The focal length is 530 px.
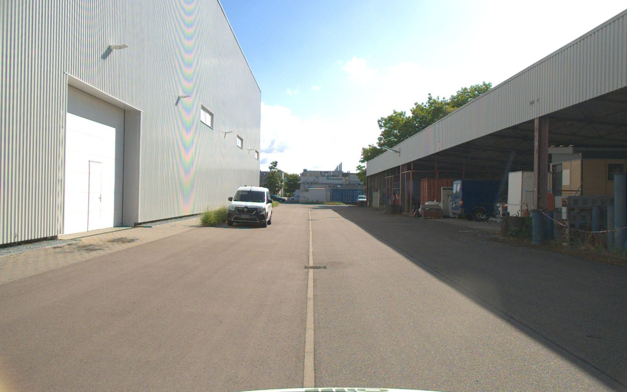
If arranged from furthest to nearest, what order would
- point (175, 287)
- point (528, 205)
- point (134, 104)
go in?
point (134, 104), point (528, 205), point (175, 287)

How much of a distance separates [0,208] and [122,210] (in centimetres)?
929

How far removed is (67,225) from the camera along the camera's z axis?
638 inches

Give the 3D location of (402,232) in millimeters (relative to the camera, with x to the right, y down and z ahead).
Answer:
(3389, 1540, 21334)

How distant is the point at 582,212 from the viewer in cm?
1615

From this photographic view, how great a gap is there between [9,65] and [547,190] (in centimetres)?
1584

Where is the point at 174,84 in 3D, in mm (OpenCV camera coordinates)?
(-7083, -5078, 25934)

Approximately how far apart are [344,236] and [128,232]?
7729mm

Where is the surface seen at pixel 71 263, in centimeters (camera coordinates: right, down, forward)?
(-497, 135, 1061)

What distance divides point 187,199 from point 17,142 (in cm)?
1718

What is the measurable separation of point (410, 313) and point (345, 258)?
20.9 ft

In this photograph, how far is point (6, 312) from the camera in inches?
252

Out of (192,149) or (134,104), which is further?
(192,149)

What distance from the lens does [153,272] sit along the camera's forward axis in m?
10.00

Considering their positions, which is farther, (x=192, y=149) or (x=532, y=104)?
(x=192, y=149)

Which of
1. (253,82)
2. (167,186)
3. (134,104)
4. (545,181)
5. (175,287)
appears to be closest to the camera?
(175,287)

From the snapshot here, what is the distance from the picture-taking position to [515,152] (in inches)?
1587

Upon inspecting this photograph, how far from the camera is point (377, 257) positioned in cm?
1317

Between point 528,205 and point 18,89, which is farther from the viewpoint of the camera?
point 528,205

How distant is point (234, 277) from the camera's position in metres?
9.85

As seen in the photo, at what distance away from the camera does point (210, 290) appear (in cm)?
855

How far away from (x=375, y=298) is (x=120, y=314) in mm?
3663

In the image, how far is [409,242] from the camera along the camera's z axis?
666 inches
